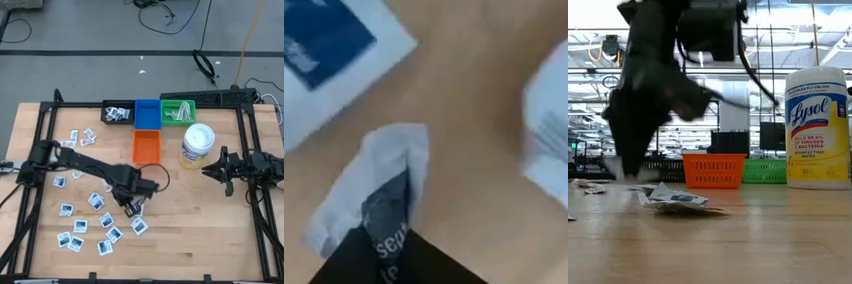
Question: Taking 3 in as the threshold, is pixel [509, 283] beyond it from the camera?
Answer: yep

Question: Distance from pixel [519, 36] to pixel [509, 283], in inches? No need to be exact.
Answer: approx. 3 in

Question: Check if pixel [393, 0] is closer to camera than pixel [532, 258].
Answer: yep

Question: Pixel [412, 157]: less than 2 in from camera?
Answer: nope

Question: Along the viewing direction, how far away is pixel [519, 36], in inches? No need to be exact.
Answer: approx. 4 in

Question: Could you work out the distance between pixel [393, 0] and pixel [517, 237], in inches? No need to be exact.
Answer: approx. 3 in

